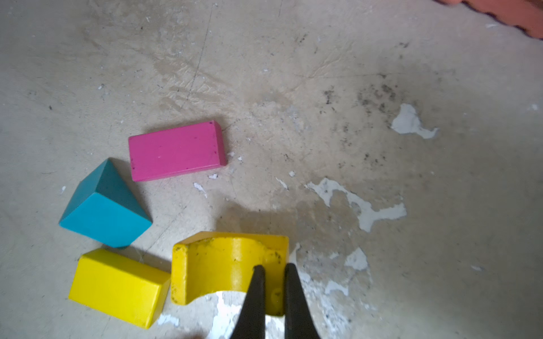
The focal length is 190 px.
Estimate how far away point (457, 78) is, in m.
0.14
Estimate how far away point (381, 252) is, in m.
0.13
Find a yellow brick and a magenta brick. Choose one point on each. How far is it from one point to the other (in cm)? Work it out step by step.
Yellow brick: at (119, 286), depth ≈ 12.4 cm
Magenta brick: at (183, 150), depth ≈ 12.7 cm
Difference across the image ≈ 9.2 cm
Depth difference = 12.7 - 12.4 = 0.3 cm
Distance = √(difference across the image² + depth difference²) = √(9.2² + 0.3²) = 9.2 cm
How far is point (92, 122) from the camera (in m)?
0.15
